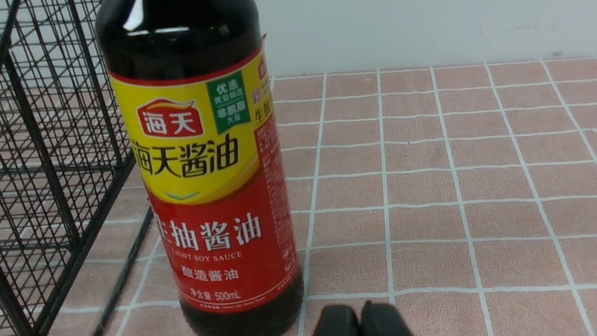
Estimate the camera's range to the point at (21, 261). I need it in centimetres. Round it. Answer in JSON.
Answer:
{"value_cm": 41}
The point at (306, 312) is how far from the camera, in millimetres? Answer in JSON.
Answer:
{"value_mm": 339}
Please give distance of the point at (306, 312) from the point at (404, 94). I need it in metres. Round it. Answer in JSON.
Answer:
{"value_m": 0.27}
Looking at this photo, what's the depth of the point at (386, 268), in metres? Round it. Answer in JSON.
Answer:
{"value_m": 0.36}
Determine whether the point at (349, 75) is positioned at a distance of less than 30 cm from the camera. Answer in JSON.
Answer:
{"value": false}
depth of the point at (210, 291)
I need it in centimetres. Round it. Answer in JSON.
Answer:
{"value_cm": 29}
